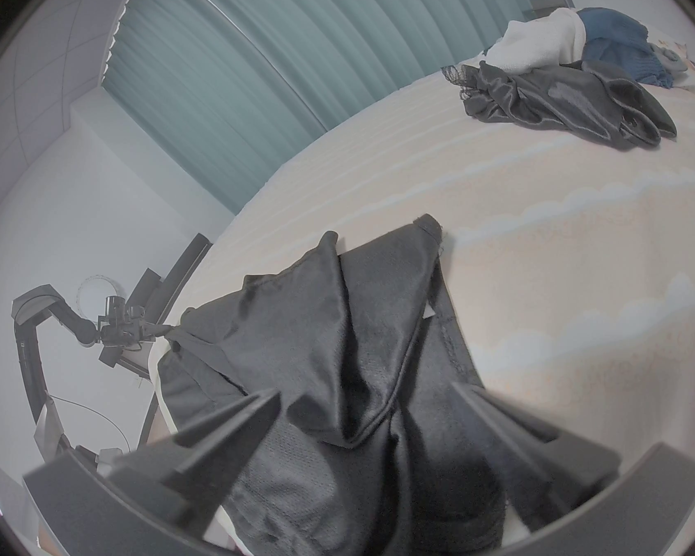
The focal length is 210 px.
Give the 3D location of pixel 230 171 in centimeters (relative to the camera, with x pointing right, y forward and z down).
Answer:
(-119.1, 188.2, -107.5)

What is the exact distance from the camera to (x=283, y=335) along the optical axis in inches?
7.22

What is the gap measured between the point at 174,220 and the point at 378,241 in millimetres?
2618

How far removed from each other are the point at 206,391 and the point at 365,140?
0.528 metres

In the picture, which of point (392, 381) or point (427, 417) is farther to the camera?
point (392, 381)

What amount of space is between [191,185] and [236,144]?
2.768 ft

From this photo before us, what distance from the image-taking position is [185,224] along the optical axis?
198.0cm

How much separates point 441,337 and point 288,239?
0.876 feet

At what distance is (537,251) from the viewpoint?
3.41 inches

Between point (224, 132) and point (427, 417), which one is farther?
point (224, 132)

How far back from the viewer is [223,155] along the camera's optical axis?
5.676 ft

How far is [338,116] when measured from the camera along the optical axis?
1.315 m

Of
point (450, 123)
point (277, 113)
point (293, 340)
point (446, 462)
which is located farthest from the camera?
point (277, 113)

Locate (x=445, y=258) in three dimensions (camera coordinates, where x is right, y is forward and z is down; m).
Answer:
(0.060, 0.123, -0.012)

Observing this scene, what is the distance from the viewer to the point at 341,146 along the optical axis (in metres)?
0.535

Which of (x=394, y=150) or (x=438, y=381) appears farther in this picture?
(x=394, y=150)

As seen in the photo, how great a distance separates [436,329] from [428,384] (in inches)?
1.09

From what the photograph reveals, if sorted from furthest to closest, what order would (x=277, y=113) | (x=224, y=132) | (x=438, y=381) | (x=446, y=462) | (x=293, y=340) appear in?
1. (x=224, y=132)
2. (x=277, y=113)
3. (x=293, y=340)
4. (x=438, y=381)
5. (x=446, y=462)

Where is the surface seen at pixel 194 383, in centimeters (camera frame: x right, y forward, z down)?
(-21.8, 24.4, 14.6)

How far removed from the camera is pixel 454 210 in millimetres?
142

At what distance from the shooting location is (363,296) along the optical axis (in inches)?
5.95

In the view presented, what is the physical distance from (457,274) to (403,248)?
0.043 metres

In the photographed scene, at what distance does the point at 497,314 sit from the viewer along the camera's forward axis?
8.6cm
